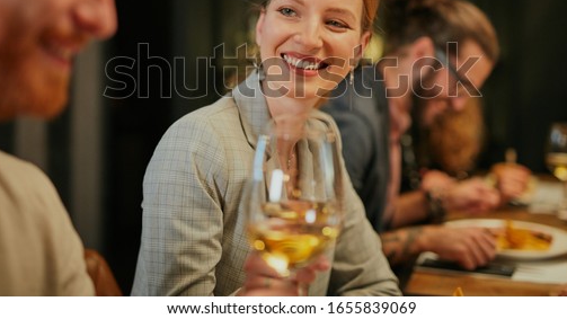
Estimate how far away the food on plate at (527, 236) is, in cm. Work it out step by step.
Endpoints: (498, 231), (548, 248)
Physical size ≈ 10.4 cm
Apparent size = √((548 - 498)² + (248 - 231)²) = 53 px
Focal length ≈ 670 px
Depth = focal length × physical size / apparent size = 670 × 10.4 / 53 = 131.5 cm
